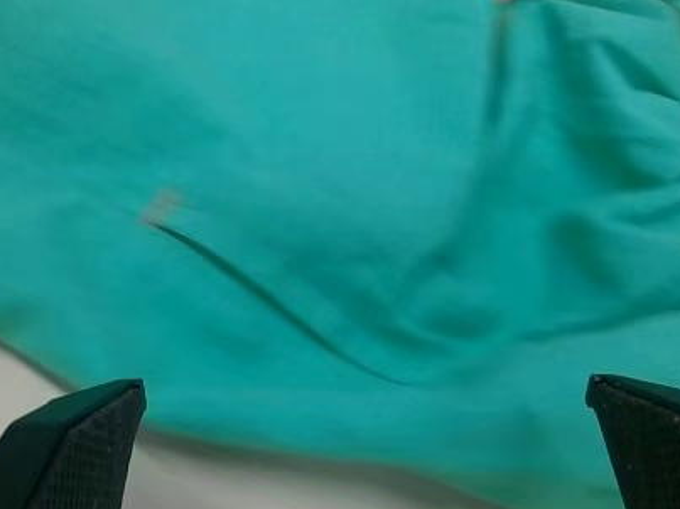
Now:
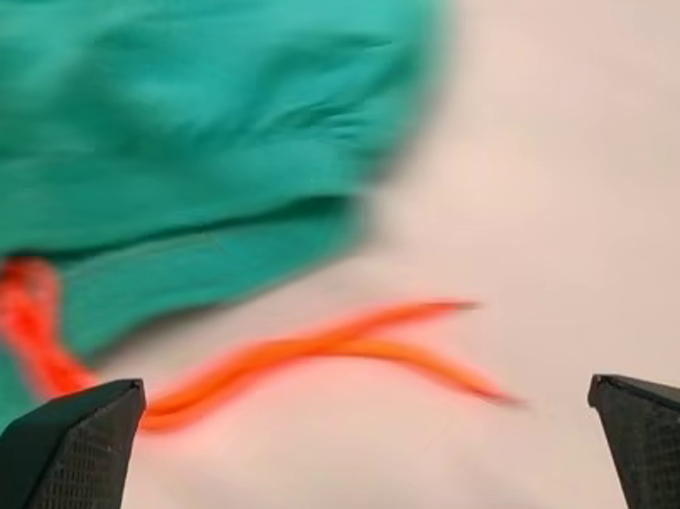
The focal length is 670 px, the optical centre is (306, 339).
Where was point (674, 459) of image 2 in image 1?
on the gripper
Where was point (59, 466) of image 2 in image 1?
on the gripper
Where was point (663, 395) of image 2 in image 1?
on the gripper
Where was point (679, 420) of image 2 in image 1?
on the gripper
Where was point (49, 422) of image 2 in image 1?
on the gripper
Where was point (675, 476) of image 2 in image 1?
on the gripper
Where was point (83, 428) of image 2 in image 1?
on the gripper
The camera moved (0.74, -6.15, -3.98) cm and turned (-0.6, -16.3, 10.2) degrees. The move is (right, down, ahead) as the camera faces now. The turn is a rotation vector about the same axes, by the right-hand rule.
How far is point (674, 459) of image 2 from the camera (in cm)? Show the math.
In image 1: it moves with the camera, so can't triangulate
Estimated depth ≈ 8.1 cm
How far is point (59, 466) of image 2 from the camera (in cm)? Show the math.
In image 1: it moves with the camera, so can't triangulate
Estimated depth ≈ 7.1 cm
